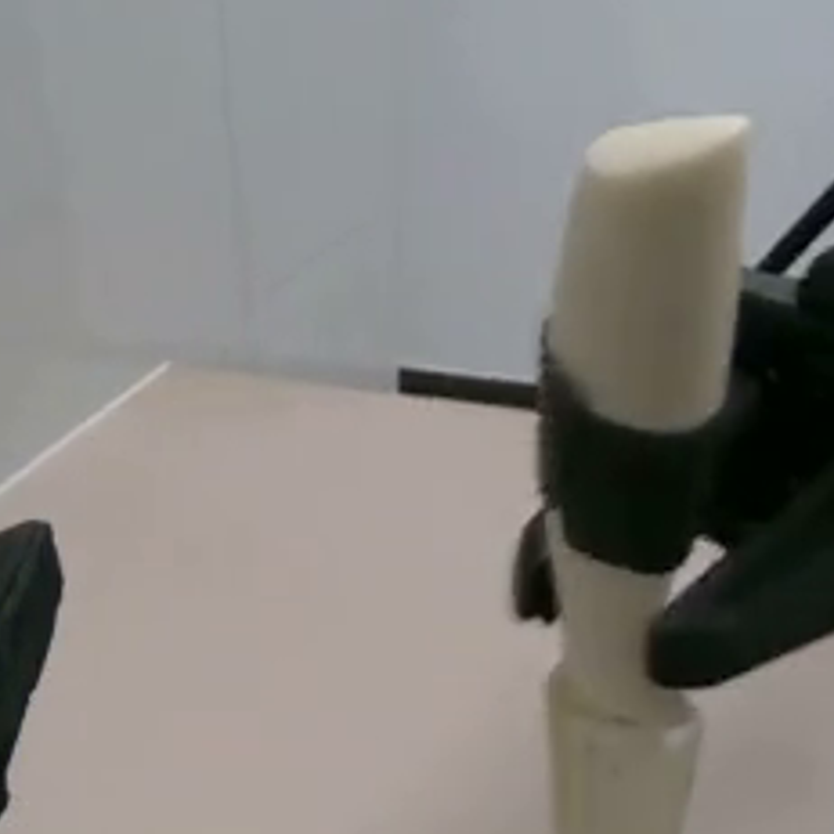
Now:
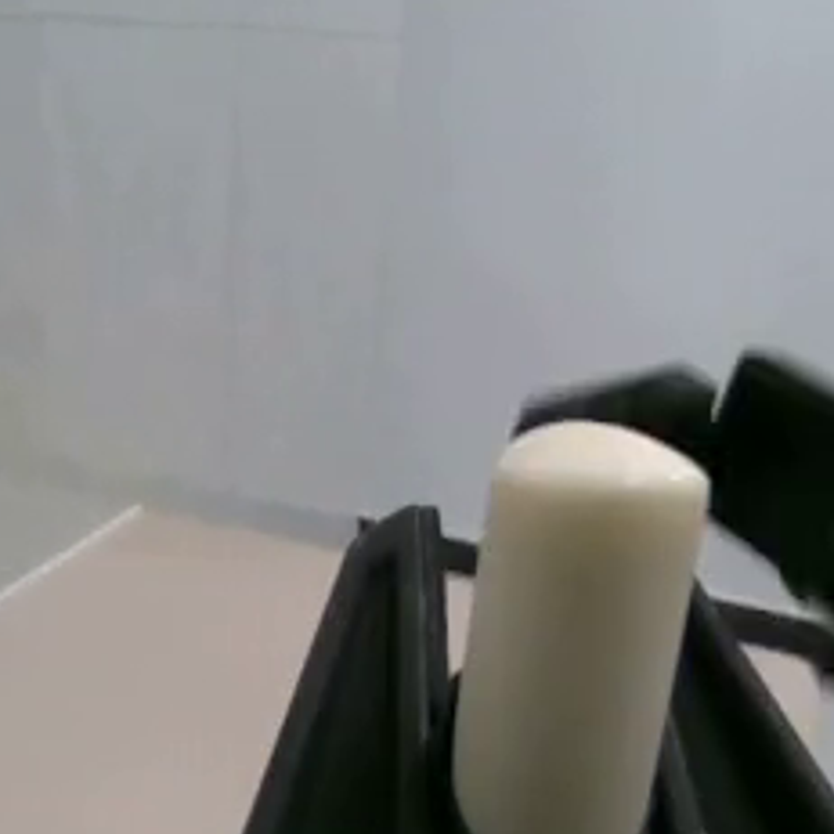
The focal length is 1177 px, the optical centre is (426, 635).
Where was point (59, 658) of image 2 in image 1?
[94, 520]
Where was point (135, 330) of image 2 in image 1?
[136, 186]
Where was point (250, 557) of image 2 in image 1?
[278, 408]
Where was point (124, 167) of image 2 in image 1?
[102, 13]
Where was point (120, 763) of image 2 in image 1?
[158, 611]
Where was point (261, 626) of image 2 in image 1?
[291, 472]
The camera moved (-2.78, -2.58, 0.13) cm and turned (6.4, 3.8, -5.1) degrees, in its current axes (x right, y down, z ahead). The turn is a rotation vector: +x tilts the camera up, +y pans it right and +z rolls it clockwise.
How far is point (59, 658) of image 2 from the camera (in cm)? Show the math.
Match in image 1: (94, 520)
Lens distortion: small
Corrected for the turn = (94, 520) rotated by (-6.4, -3.8, 5.1) degrees = (16, 618)
Disparity in x = 16 - 59 = -43 px
Pixels from centre = 16 - 426 = -410 px
Depth = (focal length · move right - pixels from centre · move ahead) / disparity = (1177 · (-2.78) - (-410) · 0.13) / (-43) = (-3272.06 - (-53.3)) / (-43) = -3218.76 / (-43) = 74.9 cm
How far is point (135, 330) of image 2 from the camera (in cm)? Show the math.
Match in image 1: (136, 186)
Lens distortion: small
Corrected for the turn = (136, 186) rotated by (-6.4, -3.8, 5.1) degrees = (99, 298)
Disparity in x = 99 - 135 = -36 px
Pixels from centre = 99 - 426 = -327 px
Depth = (focal length · move right - pixels from centre · move ahead) / disparity = (1177 · (-2.78) - (-327) · 0.13) / (-36) = (-3272.06 - (-42.51)) / (-36) = -3229.55 / (-36) = 89.7 cm
